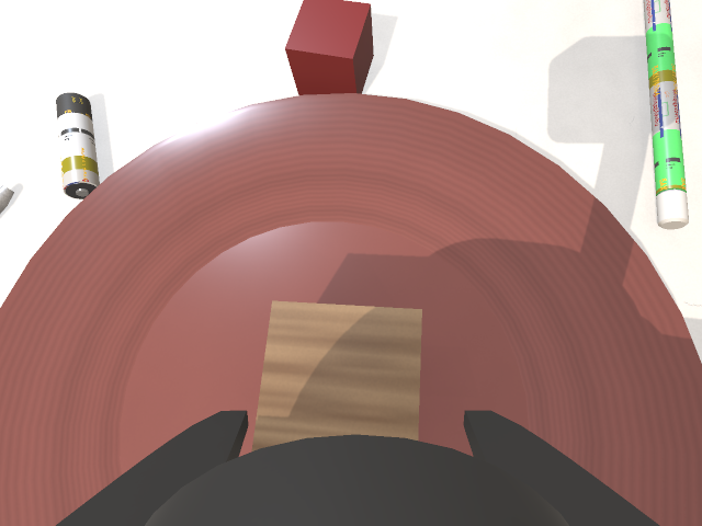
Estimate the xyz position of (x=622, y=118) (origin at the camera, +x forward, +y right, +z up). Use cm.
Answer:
(19.8, 11.8, 6.2)

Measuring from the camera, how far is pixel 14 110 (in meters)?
0.231

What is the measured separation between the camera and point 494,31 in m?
0.220

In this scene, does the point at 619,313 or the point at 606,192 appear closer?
the point at 619,313

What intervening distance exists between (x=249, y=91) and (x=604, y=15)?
172mm

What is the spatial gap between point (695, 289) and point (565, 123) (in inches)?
3.33

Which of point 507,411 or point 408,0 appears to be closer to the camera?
point 507,411

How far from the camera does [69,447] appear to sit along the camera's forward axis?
16.6 centimetres

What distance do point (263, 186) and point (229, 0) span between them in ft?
0.394

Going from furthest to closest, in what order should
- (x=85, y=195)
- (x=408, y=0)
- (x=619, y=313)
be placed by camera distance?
(x=408, y=0) → (x=85, y=195) → (x=619, y=313)

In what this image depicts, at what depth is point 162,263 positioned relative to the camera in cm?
18.8

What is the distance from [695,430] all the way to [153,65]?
0.897ft

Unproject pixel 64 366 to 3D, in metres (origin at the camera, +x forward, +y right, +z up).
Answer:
(0.174, -0.109, -0.039)

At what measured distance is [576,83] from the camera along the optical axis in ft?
0.676

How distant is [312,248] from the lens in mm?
188

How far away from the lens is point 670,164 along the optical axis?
18.0 centimetres

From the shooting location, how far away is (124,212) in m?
0.191
